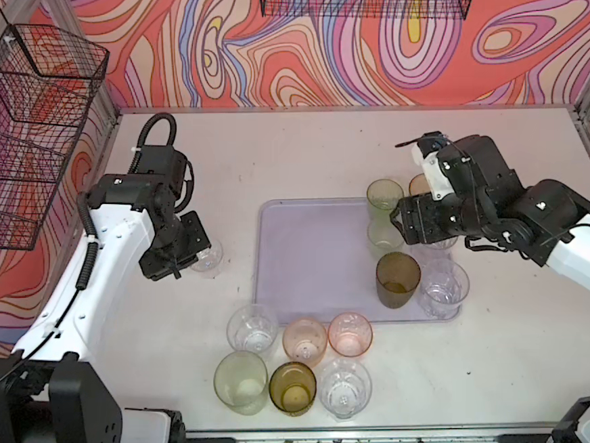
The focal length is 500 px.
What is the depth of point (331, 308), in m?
0.900
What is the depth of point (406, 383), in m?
0.832
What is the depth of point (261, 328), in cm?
87.3
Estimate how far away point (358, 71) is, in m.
1.196
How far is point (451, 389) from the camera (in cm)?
82.7
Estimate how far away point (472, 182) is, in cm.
58.1
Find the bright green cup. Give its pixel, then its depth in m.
(384, 193), 0.980 m
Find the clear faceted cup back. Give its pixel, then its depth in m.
(446, 287), 0.920 m
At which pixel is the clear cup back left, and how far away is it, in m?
(254, 326), 0.869 m
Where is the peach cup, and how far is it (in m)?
(305, 339), 0.862 m
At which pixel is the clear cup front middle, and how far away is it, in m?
(346, 385), 0.824 m
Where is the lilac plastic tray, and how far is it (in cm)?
(312, 257), 96.3 cm
